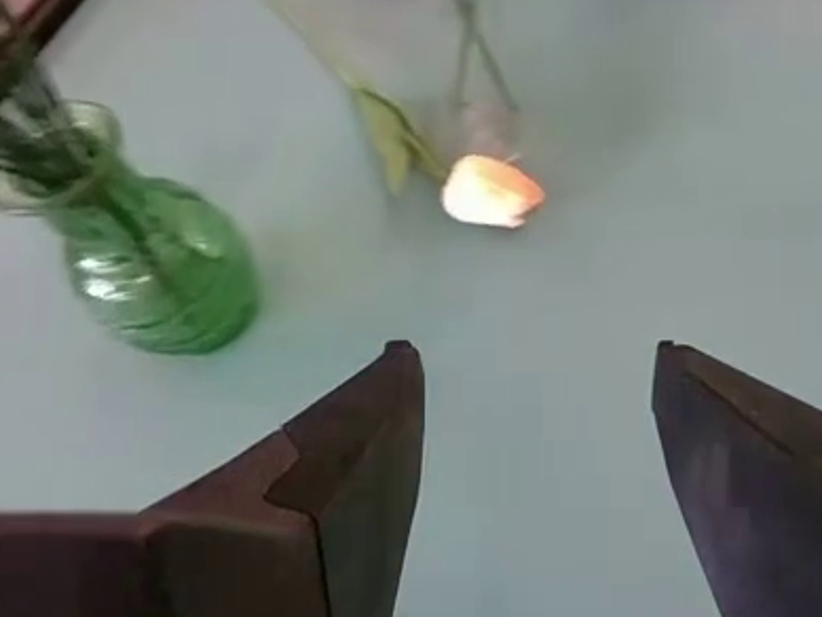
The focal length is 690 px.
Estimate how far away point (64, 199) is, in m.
0.237
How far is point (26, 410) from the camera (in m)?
0.336
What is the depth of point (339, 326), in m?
0.346
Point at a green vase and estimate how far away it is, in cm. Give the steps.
Pixel: (163, 279)
Endpoints: (75, 289), (187, 189)
Apparent span = sqrt((187 - 75)^2 + (289 - 189)^2) = 150 px
Real span ≈ 6.1 cm
Distance = focal length * real span / apparent span = 690 * 6.1 / 150 = 28.1 cm
